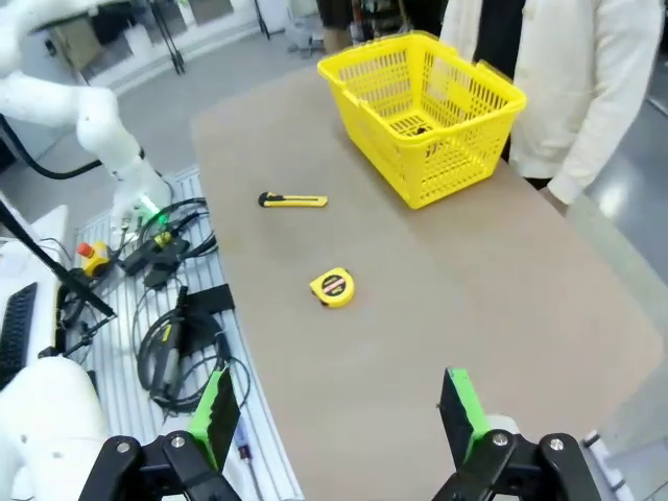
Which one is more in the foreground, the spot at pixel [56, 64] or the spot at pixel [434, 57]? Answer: the spot at pixel [434, 57]
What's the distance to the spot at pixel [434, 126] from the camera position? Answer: 31.5 in
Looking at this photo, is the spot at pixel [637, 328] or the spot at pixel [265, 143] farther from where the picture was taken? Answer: the spot at pixel [265, 143]
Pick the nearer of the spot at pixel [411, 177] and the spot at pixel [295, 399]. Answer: the spot at pixel [295, 399]
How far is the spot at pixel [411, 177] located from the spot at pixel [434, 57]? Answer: 13.0 in
